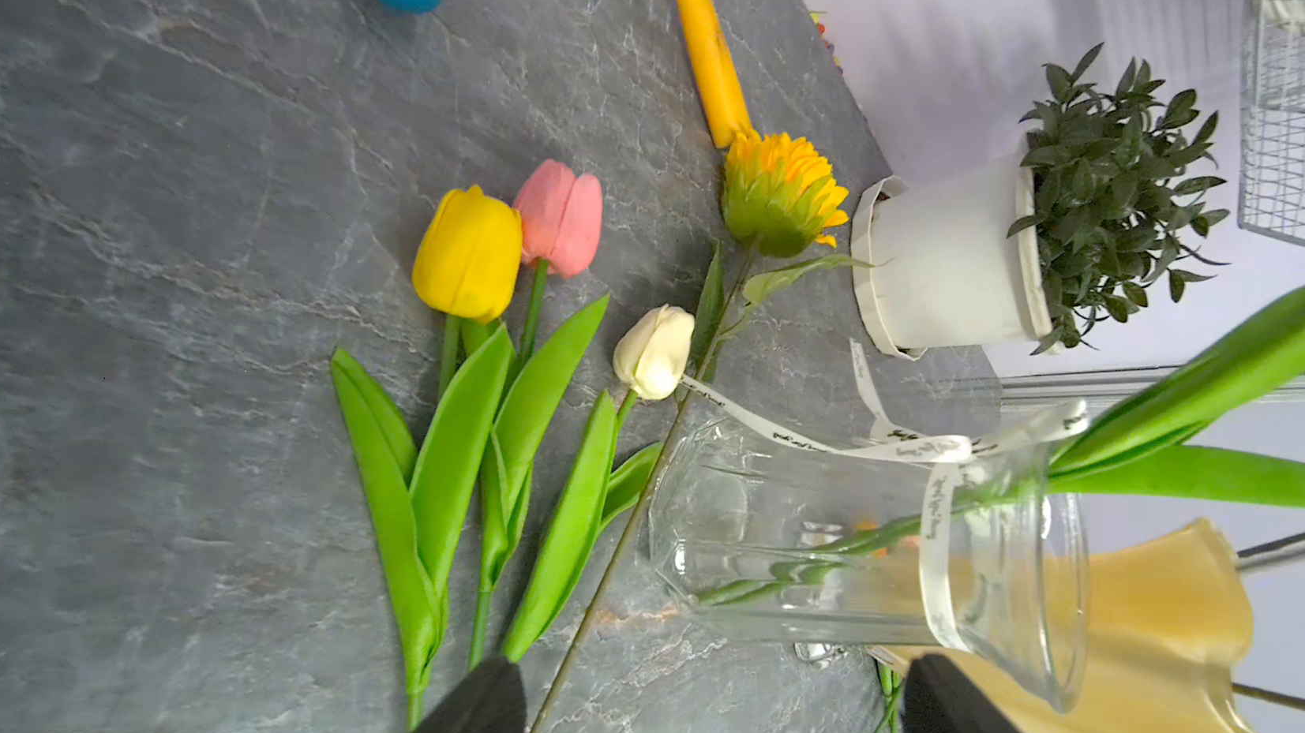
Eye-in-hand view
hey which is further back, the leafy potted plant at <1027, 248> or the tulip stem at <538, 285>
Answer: leafy potted plant
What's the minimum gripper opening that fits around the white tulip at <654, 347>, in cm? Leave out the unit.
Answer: 3.1
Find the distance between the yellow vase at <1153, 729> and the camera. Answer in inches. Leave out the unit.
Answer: 9.1
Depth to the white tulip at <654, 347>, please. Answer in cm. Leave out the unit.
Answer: 25.0
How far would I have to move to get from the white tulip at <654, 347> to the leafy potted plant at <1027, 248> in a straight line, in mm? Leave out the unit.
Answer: 283
